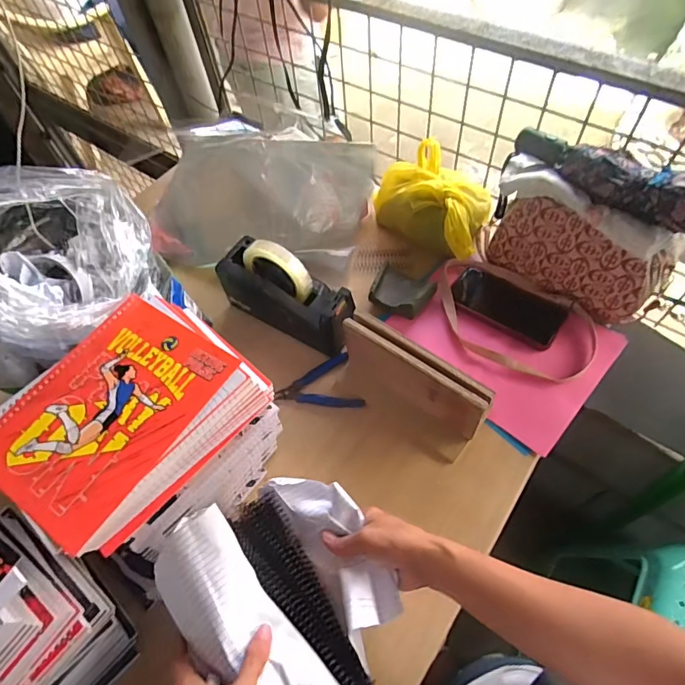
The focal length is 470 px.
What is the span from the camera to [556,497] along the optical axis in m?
1.274

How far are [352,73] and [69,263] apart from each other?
54.1cm

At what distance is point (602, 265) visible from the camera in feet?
2.029

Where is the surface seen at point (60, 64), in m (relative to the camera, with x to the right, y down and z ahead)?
(-1.281, -1.259, 2.110)

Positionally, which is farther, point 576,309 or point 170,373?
point 576,309

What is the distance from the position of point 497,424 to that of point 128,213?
517 millimetres

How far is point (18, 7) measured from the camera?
1.916 m

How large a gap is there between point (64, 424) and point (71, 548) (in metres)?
0.104

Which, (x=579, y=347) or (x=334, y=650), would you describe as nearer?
(x=334, y=650)

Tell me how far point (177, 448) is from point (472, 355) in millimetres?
427

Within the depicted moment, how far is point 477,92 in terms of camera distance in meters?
0.657

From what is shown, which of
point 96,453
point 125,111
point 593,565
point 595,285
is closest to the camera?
point 96,453

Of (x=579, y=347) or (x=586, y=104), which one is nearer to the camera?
(x=586, y=104)

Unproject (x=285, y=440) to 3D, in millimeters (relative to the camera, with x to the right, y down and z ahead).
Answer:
(-75, 130, 617)

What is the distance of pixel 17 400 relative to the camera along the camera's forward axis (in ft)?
1.371

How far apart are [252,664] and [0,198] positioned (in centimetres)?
50.2

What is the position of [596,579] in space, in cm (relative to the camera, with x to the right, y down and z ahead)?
(59.7, 55.6, 109.2)

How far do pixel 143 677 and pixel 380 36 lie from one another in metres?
0.885

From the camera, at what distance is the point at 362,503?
0.582 m

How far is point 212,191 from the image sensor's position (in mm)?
856

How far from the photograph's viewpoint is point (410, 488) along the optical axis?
1.918 feet

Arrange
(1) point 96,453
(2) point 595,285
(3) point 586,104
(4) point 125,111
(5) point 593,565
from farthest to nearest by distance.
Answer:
(4) point 125,111 > (5) point 593,565 > (2) point 595,285 > (3) point 586,104 > (1) point 96,453

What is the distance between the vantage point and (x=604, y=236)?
0.588m
